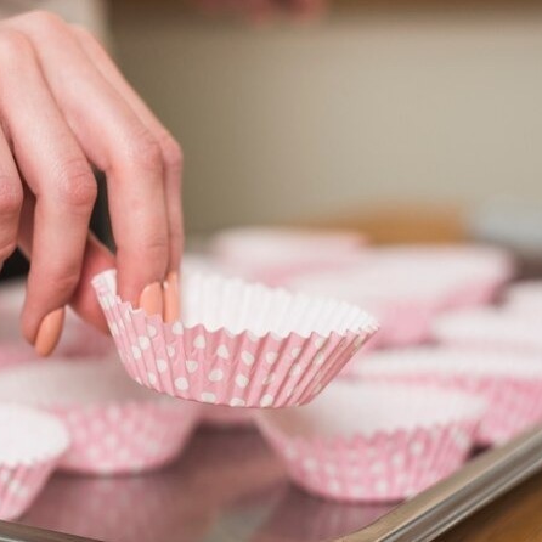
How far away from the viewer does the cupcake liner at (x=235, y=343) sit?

Its depth is about 456 millimetres.

